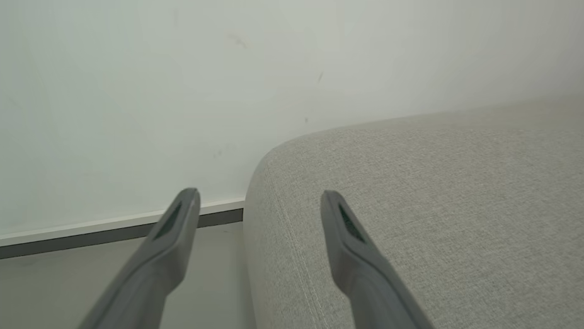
(1) Find the distance between the seat at (x=490, y=210) and the camera. Measure in millimeters.
Solution: Roughly 257 mm from the viewpoint.
(2) From the seat at (x=490, y=210), how far is pixel (x=211, y=299), in millimeters?
Solution: ~509 mm
(3) I want to know how far pixel (x=46, y=29) is from the camera. Measure in millimeters.
Solution: Looks like 472 mm.
(4) Camera distance of pixel (x=55, y=321), in millimeters?
Solution: I'd estimate 520 mm.
(5) Checking: how far is pixel (x=438, y=43) from my camera right now, in millimeters?
Solution: It's 660 mm away.
(6) Distance from pixel (x=46, y=29) to pixel (x=55, y=321), in millimeters?
Solution: Just about 534 mm.
(7) What distance is there between pixel (x=509, y=11) and pixel (x=3, y=93), in millimeters?
Solution: Roughly 987 mm in a straight line.
(8) Who's closer to the camera, pixel (x=509, y=11) or pixel (x=99, y=103)?
Solution: Pretty sure it's pixel (x=99, y=103).
